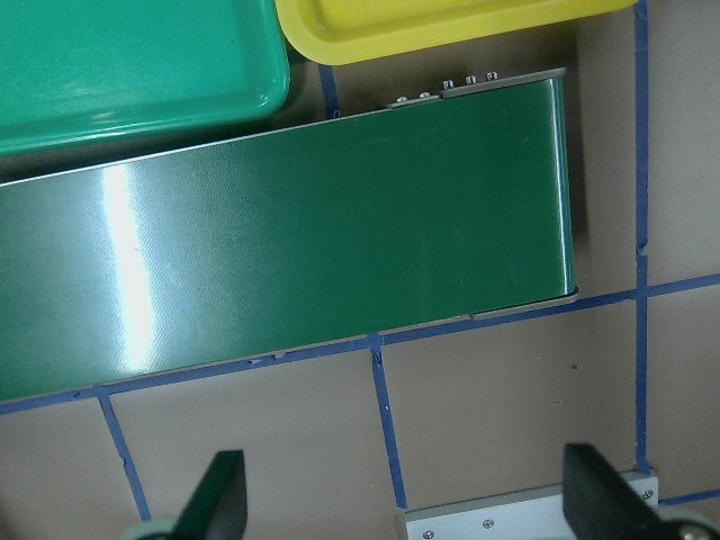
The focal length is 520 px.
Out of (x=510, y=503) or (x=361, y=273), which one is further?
(x=510, y=503)

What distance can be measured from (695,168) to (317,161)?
1.024 feet

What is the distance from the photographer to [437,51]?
0.385 m

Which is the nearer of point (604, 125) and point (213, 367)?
point (604, 125)

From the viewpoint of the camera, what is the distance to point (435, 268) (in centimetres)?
36.4

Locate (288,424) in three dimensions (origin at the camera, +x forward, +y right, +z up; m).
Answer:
(0.479, -0.067, -0.140)

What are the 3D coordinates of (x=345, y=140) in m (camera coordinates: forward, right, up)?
(0.335, -0.010, 0.085)

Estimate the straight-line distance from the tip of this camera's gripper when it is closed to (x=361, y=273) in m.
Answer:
0.210

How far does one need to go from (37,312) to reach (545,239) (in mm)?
354

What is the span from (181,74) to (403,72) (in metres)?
0.162

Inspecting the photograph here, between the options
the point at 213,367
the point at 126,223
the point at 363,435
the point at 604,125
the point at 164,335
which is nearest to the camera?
the point at 126,223

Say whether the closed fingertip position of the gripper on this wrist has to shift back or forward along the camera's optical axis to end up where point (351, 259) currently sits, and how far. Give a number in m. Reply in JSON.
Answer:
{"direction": "forward", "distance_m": 0.199}

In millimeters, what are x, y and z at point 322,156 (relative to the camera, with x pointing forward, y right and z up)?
(338, -25, 74)

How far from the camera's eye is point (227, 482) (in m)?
0.128

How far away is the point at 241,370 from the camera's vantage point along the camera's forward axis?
45.9 cm

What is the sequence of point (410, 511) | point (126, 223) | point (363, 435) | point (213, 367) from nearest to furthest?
point (126, 223)
point (213, 367)
point (363, 435)
point (410, 511)

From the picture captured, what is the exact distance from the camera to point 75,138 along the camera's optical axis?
14.48 inches

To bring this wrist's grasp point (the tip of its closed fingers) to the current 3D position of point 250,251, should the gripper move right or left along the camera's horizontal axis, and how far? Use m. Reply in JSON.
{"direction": "left", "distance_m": 0.088}

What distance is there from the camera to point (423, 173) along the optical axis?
0.344 metres

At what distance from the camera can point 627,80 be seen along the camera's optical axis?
398 mm

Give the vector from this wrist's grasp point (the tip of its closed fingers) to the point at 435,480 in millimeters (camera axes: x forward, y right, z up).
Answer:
(348, 60, -146)

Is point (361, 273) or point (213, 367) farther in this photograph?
point (213, 367)

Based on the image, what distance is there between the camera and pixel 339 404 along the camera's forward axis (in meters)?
0.475

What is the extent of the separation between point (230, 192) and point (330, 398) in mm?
219

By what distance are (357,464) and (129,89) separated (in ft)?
1.231

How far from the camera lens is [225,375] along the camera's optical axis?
459 mm

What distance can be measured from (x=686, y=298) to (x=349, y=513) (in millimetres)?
373
